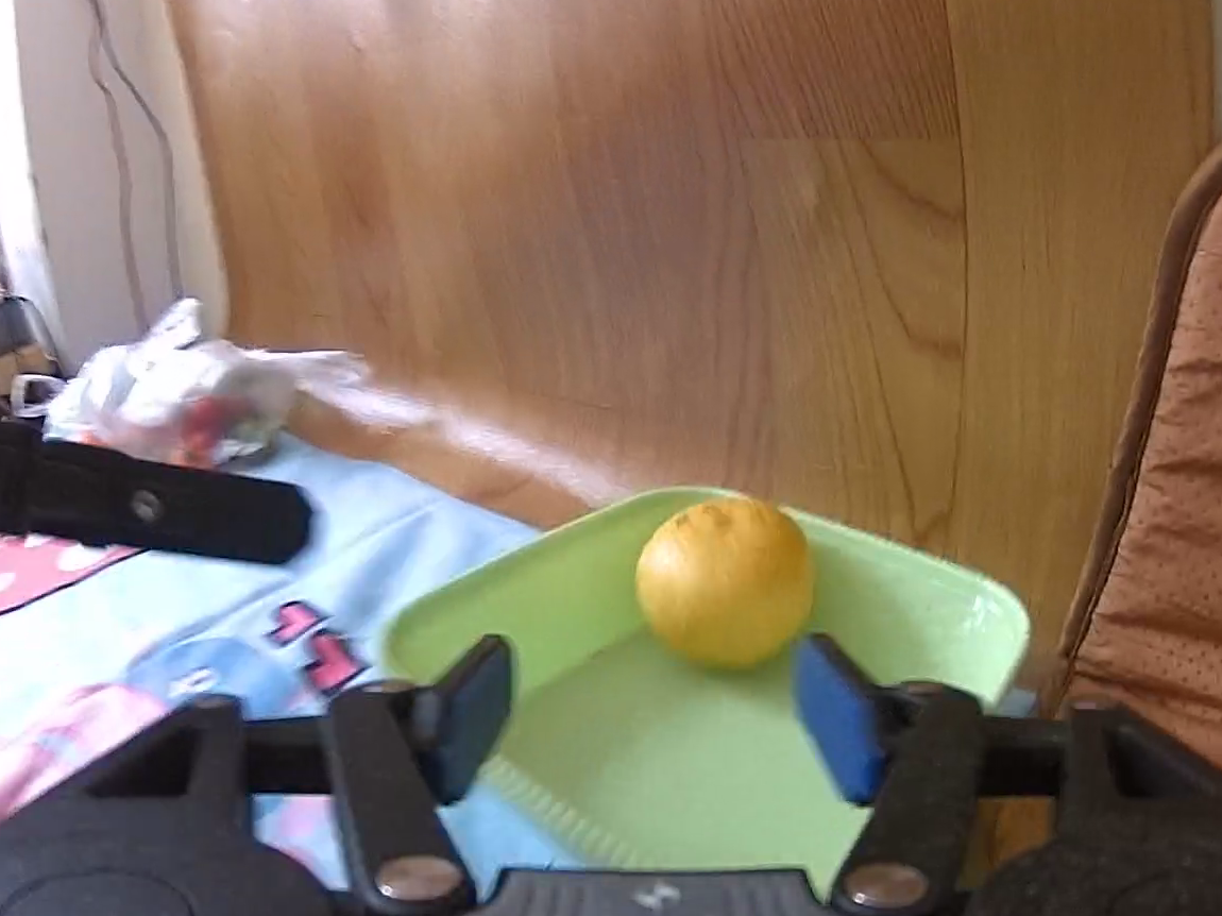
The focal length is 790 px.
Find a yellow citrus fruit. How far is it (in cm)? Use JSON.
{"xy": [726, 571], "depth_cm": 27.9}
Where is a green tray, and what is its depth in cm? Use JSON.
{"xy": [661, 763], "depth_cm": 26.0}
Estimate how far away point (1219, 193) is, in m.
0.196
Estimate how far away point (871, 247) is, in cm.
29.0
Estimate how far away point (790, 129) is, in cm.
27.9
